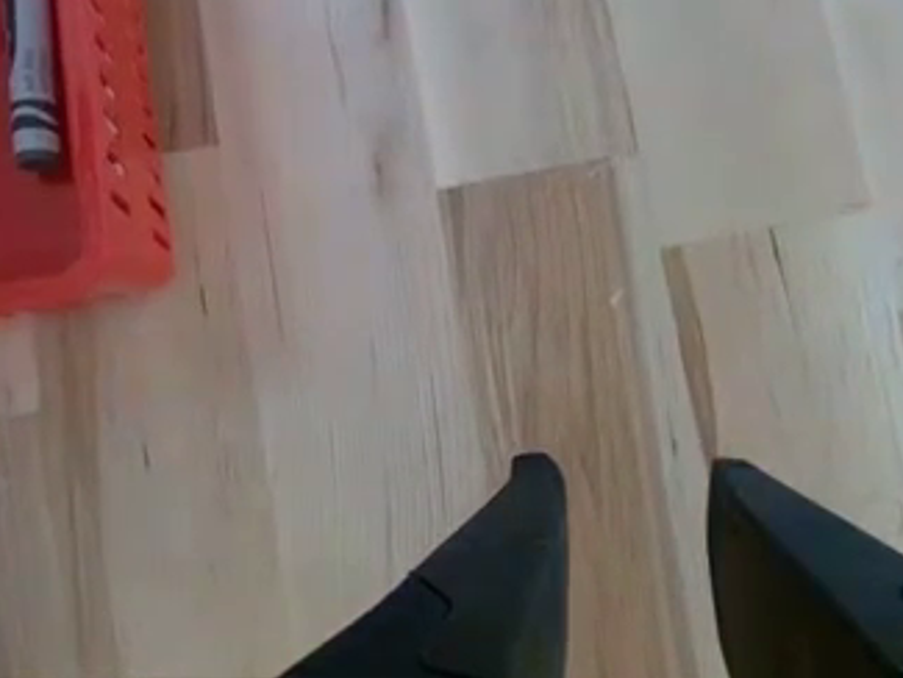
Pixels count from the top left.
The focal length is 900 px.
Question: In this image, how far are the gripper's fingertips from the red basket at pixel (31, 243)? Use cm. No need to be exact.
Answer: 15 centimetres

